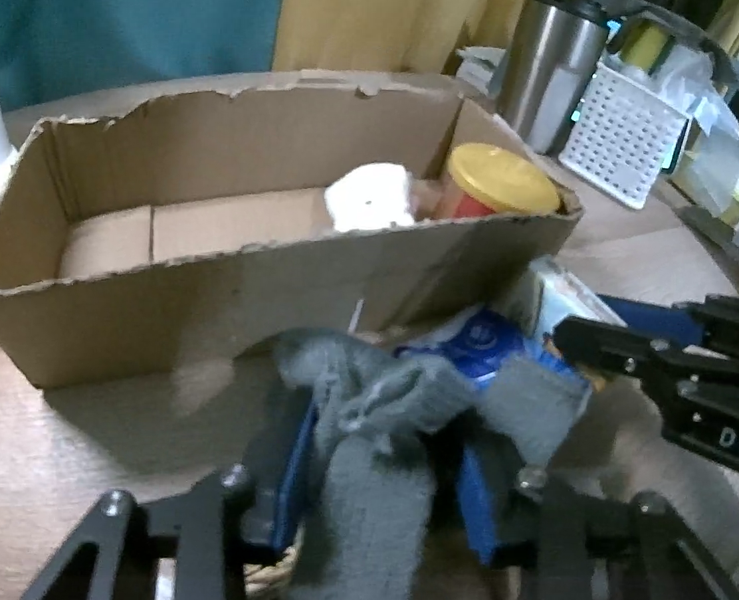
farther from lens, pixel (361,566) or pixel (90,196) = Pixel (90,196)
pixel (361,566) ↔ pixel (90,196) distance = 21.9 cm
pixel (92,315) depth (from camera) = 10.9 cm
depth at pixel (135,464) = 12.6 cm
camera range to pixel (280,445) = 8.9 cm
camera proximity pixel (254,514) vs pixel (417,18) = Pixel (254,514)
